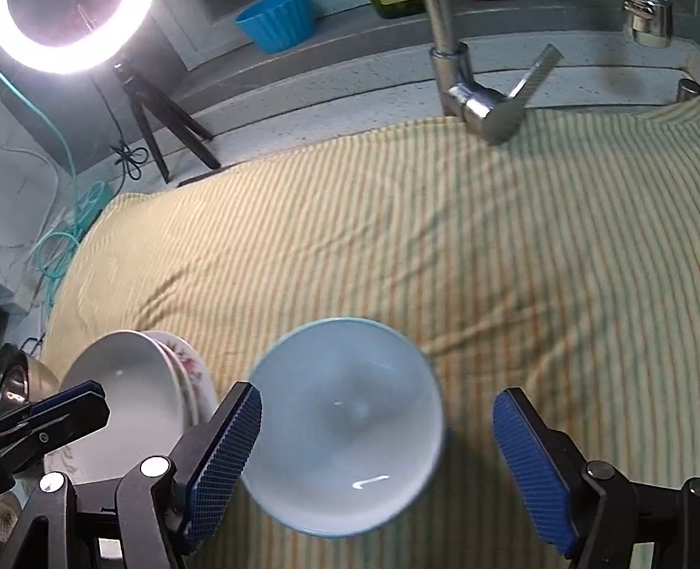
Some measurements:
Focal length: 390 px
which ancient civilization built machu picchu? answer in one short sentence machu picchu was built by the inca.
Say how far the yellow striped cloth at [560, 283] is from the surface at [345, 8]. 503 mm
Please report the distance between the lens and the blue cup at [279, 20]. 406 mm
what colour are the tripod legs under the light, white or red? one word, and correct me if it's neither black
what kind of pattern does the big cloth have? it has thin stripes running along it.
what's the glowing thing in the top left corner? a ring light
